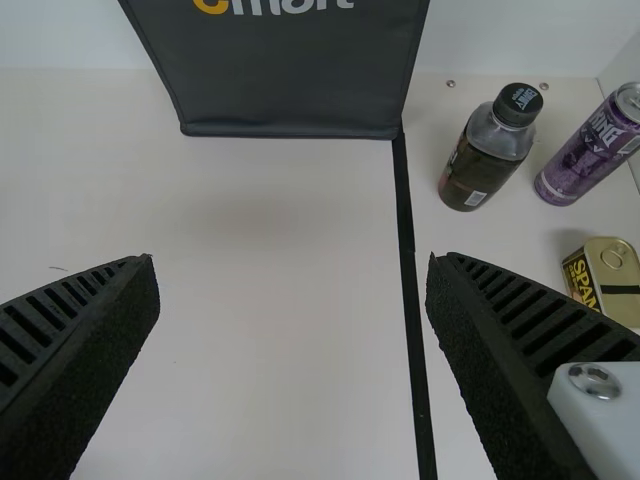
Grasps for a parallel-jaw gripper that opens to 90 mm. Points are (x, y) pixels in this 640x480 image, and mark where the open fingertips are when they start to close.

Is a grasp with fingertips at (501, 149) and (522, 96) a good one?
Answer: Yes

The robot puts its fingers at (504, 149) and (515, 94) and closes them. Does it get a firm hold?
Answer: Yes

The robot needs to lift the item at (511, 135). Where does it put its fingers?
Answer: [[495, 95], [539, 141]]

